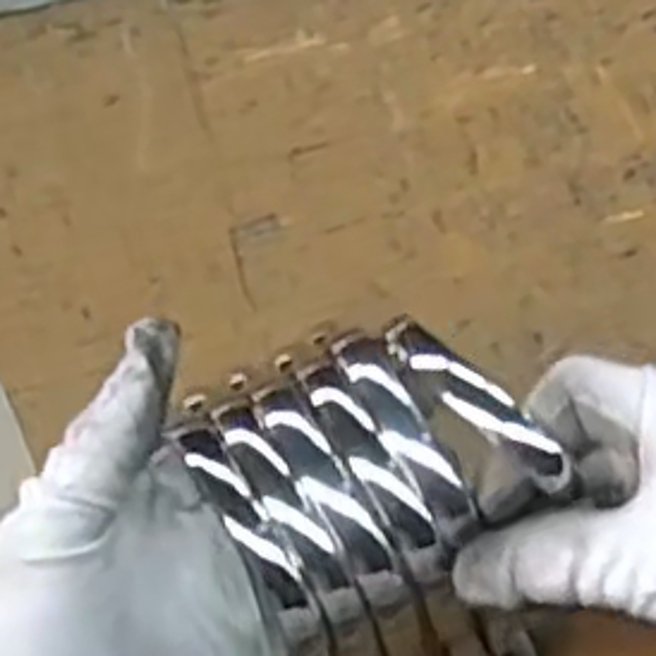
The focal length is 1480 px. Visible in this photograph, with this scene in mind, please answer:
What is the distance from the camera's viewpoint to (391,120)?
0.534 metres

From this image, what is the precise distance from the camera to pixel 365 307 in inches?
19.94

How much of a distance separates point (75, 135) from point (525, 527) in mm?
235

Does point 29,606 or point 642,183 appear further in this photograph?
point 642,183

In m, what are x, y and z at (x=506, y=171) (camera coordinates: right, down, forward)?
(0.064, -0.057, 0.528)

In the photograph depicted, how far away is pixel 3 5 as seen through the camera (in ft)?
1.824

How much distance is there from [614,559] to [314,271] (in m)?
0.169

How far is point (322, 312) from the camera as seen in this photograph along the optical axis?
0.505 meters

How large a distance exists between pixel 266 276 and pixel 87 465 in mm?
161

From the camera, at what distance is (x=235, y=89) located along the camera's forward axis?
1.772ft

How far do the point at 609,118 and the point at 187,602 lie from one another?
25.2cm

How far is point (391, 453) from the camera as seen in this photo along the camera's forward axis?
41.5cm

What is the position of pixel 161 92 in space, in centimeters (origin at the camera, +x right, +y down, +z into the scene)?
(-6.1, -8.7, 54.0)

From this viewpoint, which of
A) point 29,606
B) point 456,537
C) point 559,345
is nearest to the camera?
point 29,606

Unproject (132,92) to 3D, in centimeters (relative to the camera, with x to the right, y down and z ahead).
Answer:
(-7.2, -8.7, 54.1)

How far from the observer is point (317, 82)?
1.777ft

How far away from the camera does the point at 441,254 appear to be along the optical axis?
1.687 feet

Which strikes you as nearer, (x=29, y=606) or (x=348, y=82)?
(x=29, y=606)

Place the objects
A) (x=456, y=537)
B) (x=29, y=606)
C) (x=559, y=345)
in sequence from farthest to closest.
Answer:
1. (x=559, y=345)
2. (x=456, y=537)
3. (x=29, y=606)

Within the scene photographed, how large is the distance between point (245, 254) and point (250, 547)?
14.2 cm

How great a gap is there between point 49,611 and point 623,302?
240 millimetres

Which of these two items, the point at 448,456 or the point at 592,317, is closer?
the point at 448,456

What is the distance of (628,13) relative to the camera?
55.8 cm
